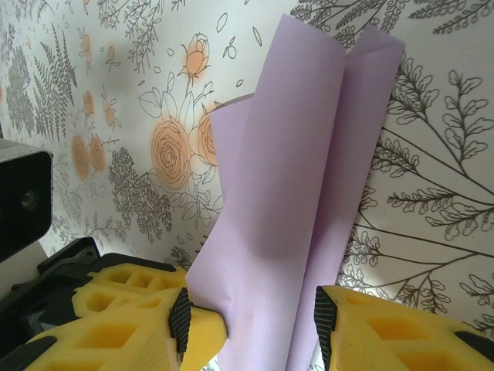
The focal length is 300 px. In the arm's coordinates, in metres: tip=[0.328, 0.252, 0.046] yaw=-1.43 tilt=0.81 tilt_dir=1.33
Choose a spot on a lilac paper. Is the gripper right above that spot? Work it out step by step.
Lilac paper: at (245, 274)
Where the gripper would land: (291, 278)
Error right in the image: about -0.018 m
Error up in the image: about -0.003 m
Image right, in the arm's axes = (cos(yaw), sin(yaw)) = (cos(-1.43), sin(-1.43)) = (0.140, -0.990)
Image up, in the arm's axes = (-sin(yaw), cos(yaw)) = (0.990, 0.140)
Move = error right * image right + error up * image up = -0.018 * (0.140, -0.990) + (-0.003) * (0.990, 0.140) = (-0.005, 0.017) m
Goal = tip + move = (0.328, 0.252) + (-0.005, 0.017) = (0.323, 0.269) m
Length of the move = sqrt((-0.005)^2 + 0.017^2) = 0.018 m
Lined up (within 0.02 m)? 0.018 < 0.02, so yes
